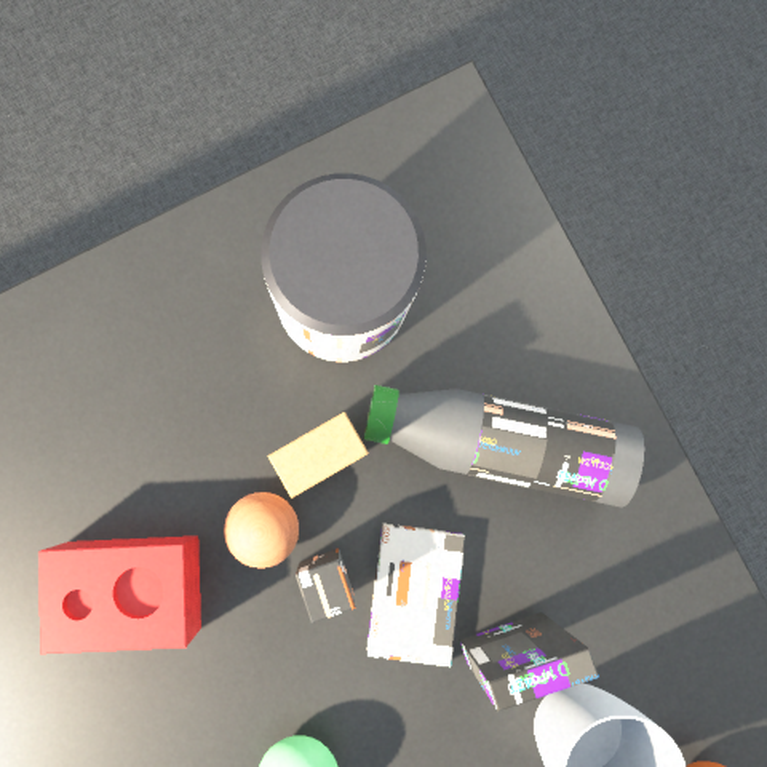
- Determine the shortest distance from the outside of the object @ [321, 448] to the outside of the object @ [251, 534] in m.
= 0.007
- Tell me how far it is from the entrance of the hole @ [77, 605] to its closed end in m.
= 0.007
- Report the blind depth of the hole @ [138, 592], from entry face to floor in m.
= 0.008
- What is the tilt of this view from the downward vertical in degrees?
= 6
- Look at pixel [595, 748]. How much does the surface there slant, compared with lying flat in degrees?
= 0
